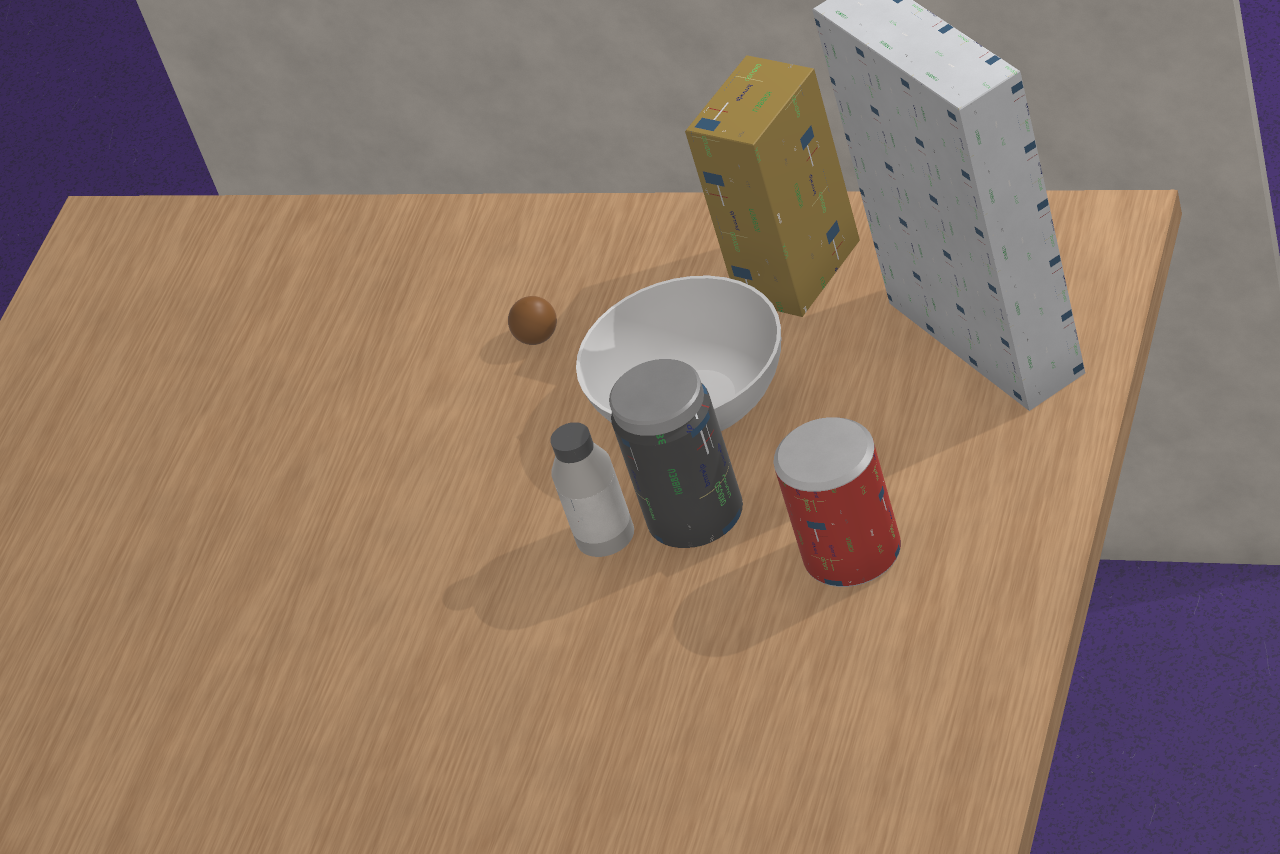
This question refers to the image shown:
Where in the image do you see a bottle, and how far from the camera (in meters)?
[589,492], 2.628 meters

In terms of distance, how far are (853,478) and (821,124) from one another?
374mm

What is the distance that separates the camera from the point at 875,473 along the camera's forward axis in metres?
2.536

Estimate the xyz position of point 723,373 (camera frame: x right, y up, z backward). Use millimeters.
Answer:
(66, 42, -2783)

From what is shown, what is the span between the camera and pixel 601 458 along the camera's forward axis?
2.629m

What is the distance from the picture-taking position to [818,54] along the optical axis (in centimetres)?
312.8

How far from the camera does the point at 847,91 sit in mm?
2629

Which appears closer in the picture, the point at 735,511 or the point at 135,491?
the point at 735,511

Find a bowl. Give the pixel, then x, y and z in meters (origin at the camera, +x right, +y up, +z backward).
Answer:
[689,332], at (0.039, 0.075, -2.803)

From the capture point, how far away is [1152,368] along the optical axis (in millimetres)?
3300

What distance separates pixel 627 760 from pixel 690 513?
0.208 meters

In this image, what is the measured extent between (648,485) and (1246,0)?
1.712 m

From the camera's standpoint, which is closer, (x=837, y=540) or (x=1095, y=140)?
(x=837, y=540)

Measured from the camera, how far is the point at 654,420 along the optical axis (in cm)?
256.6

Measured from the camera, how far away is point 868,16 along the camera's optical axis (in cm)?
257.6

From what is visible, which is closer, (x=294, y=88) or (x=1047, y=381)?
(x=1047, y=381)

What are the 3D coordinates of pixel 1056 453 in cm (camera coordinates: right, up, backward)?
(31.1, -2.0, -263.6)

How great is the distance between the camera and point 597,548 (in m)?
2.669
